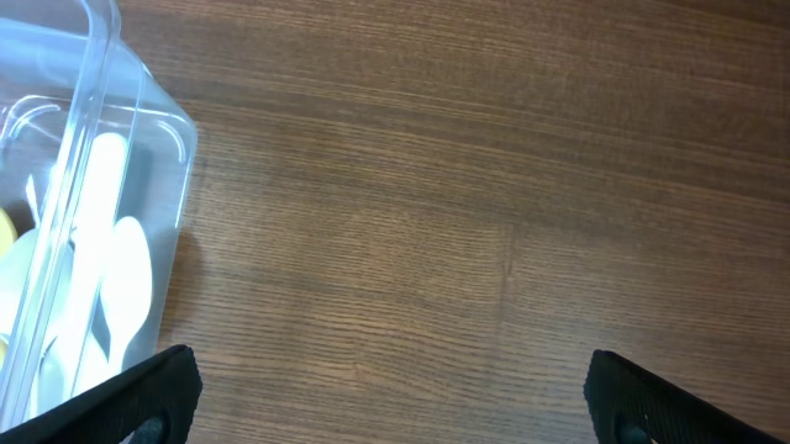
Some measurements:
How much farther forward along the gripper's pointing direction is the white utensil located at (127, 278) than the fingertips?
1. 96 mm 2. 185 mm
1. 96 mm
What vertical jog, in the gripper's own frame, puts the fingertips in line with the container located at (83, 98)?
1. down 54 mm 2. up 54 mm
2. up 54 mm
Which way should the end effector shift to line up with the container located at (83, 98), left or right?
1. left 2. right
1. left
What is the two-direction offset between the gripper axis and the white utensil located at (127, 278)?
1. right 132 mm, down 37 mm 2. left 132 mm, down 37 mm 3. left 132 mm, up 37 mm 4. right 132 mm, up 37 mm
2. left 132 mm, down 37 mm
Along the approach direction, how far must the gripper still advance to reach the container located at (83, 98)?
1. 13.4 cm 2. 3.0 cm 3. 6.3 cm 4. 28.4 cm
3. 6.3 cm
